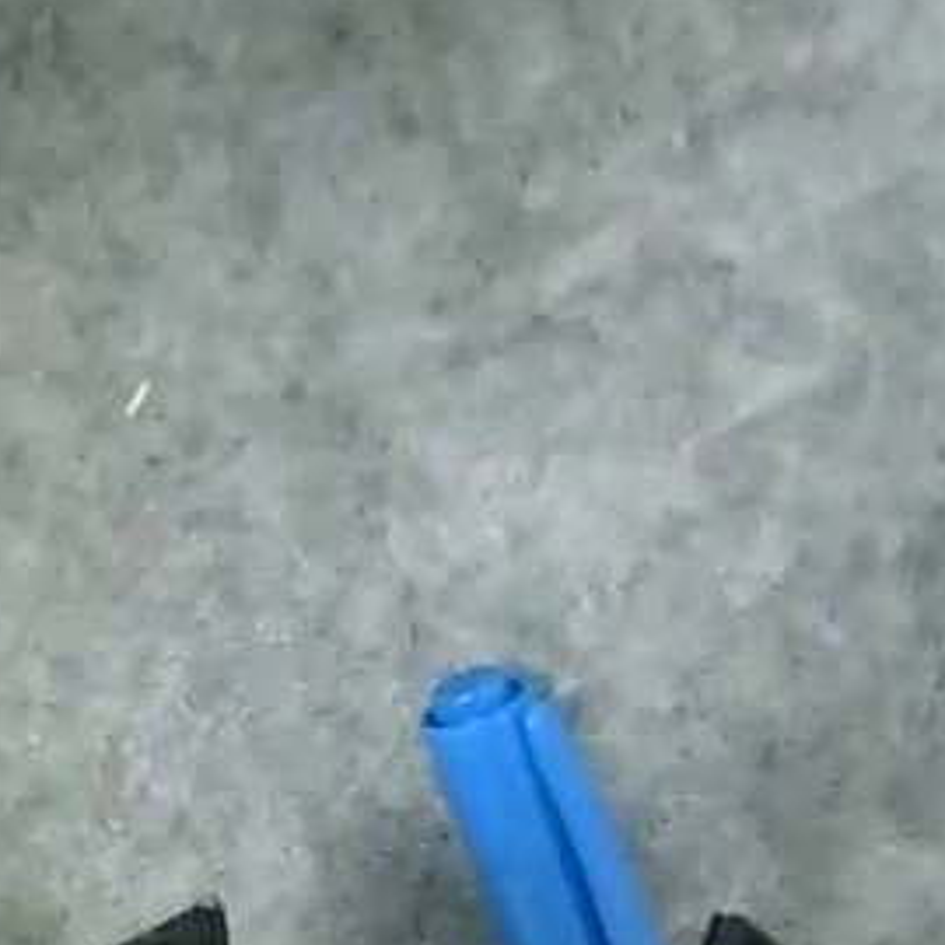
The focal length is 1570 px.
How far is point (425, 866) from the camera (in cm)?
15.9
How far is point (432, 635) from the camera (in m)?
0.15
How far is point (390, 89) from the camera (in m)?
0.14
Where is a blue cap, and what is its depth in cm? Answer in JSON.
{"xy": [540, 838], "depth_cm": 15.2}
